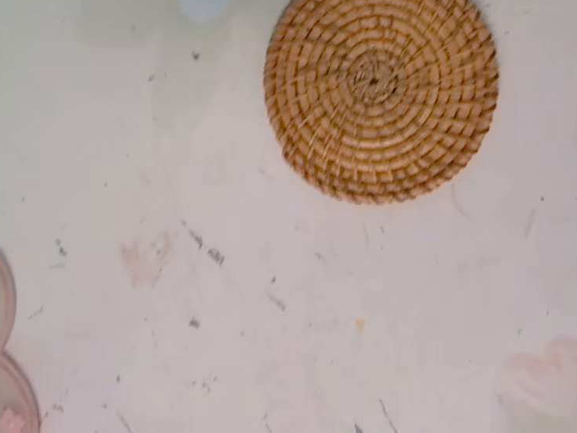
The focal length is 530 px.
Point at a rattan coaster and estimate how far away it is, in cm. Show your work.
Position in the image: (379, 76)
Edge pixels: (264, 79), (497, 79)
Apparent span = 497 - 264 = 233 px
True span ≈ 11.1 cm
Depth = focal length × true span / apparent span = 530 × 11.1 / 233 = 25.2 cm
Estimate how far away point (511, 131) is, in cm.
24.5
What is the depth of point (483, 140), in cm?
24.6
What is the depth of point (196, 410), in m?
0.258
